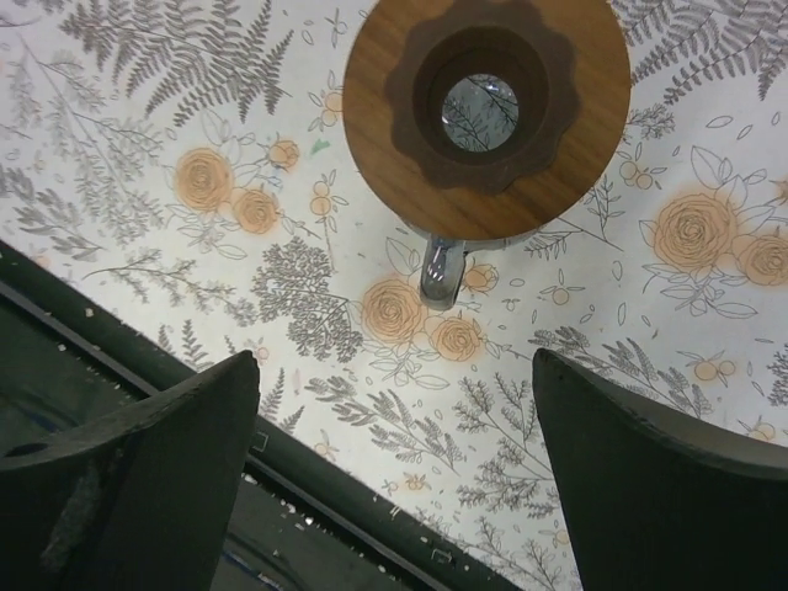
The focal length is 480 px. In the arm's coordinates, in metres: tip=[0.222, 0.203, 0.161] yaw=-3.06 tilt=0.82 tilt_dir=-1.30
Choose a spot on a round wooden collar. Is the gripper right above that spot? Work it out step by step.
Round wooden collar: at (416, 46)
Where the gripper would land: (443, 315)
Error right in the picture: about 0.003 m
Error up in the picture: about 0.107 m
Picture right, in the arm's axes = (cos(yaw), sin(yaw)) = (cos(-3.06), sin(-3.06)) = (-0.997, -0.082)
Picture up, in the arm's axes = (-sin(yaw), cos(yaw)) = (0.082, -0.997)
Move = error right * picture right + error up * picture up = 0.003 * (-0.997, -0.082) + 0.107 * (0.082, -0.997) = (0.006, -0.107) m
Goal = tip + move = (0.222, 0.203) + (0.006, -0.107) = (0.228, 0.096) m
Length of the move = sqrt(0.006^2 + (-0.107)^2) = 0.107 m
Lined up (within 0.02 m)? 0.107 >= 0.02, so no
